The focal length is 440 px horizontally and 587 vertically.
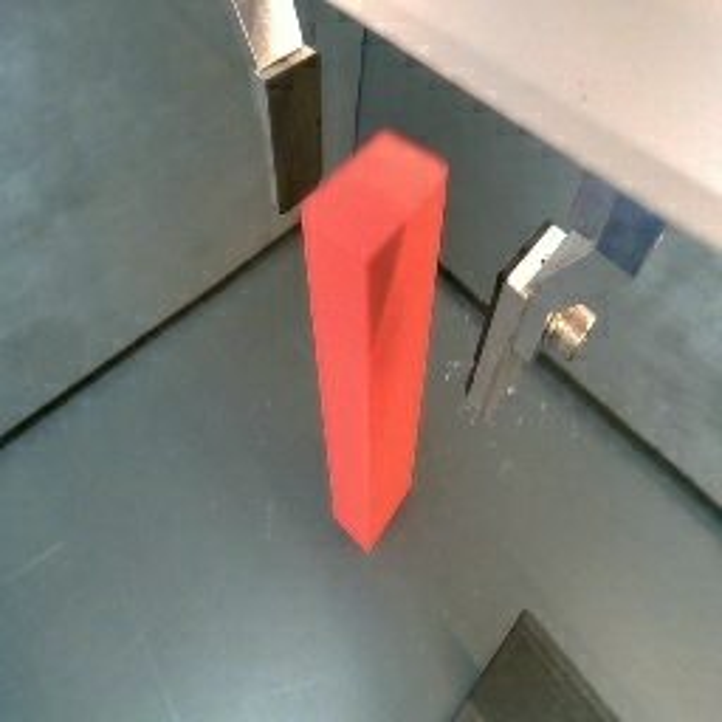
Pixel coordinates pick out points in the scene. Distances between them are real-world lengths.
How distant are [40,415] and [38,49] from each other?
167 mm

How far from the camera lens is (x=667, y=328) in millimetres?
243

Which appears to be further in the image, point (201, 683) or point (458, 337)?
point (458, 337)

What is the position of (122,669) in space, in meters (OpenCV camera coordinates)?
(-0.108, 0.108, 0.206)

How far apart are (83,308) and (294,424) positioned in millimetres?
147

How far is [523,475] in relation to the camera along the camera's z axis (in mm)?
249

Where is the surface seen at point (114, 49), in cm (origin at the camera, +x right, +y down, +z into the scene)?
(-15.4, -15.3, 28.2)

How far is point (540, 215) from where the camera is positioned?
0.28 m

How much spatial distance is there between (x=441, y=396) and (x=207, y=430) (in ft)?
0.47

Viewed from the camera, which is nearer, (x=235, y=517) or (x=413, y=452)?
(x=413, y=452)

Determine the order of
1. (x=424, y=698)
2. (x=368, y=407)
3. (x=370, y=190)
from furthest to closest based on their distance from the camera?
1. (x=424, y=698)
2. (x=368, y=407)
3. (x=370, y=190)

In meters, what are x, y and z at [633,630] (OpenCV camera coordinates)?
(0.134, 0.096, 0.209)

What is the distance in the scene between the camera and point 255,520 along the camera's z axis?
0.789ft

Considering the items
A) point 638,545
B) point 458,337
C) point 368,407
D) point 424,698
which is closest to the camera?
point 368,407

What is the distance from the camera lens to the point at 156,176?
0.974 ft

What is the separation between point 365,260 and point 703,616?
0.22 meters

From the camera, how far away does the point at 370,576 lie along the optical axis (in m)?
0.23

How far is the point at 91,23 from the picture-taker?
0.28m

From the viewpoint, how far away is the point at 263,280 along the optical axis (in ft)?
1.08

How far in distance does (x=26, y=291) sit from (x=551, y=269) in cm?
29.3

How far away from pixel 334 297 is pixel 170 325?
215 millimetres

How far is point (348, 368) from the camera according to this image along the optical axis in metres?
0.15

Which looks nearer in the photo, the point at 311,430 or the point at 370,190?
the point at 370,190
